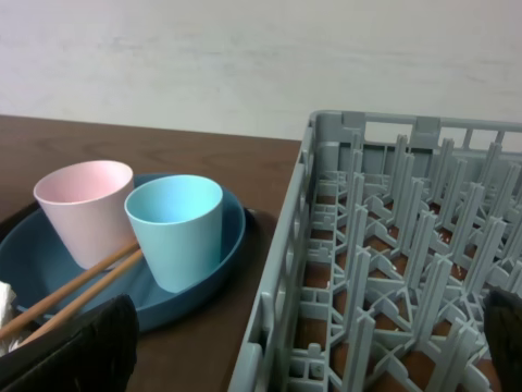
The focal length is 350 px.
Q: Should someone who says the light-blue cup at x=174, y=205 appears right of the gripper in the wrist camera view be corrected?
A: yes
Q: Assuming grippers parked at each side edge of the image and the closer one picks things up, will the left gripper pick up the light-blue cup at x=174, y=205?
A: yes
